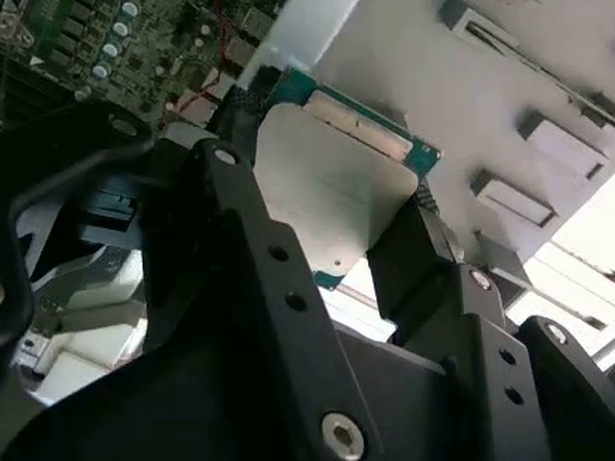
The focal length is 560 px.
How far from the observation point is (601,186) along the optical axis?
375mm

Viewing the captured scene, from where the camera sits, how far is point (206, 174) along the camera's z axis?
103mm

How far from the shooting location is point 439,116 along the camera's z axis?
345mm

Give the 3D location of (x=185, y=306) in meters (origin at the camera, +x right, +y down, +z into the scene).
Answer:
(-0.021, 0.013, 0.098)

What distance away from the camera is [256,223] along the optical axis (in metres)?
0.094

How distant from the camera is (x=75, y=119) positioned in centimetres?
9.9

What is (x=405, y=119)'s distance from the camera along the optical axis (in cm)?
34.6

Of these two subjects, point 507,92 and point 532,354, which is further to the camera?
point 507,92

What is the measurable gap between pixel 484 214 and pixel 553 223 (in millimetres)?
49

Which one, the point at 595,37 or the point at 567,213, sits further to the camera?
the point at 567,213

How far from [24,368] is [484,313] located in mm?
201

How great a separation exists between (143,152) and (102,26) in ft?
0.769

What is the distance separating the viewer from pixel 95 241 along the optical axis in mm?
105

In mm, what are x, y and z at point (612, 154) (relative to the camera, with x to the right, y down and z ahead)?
(196, -49, 360)

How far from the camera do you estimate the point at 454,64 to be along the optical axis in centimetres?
32.7

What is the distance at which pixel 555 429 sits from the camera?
0.108 m

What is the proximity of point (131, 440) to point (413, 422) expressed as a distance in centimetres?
4.1

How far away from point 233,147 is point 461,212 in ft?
0.946

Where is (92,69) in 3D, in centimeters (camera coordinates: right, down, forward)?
(-12.5, -9.3, 31.3)

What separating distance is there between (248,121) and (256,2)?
0.605 ft

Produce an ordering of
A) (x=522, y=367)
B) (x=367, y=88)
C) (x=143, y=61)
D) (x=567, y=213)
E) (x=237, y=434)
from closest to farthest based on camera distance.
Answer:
(x=237, y=434) < (x=522, y=367) < (x=143, y=61) < (x=367, y=88) < (x=567, y=213)

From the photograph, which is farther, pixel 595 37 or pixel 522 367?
pixel 595 37

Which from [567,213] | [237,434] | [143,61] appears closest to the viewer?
[237,434]
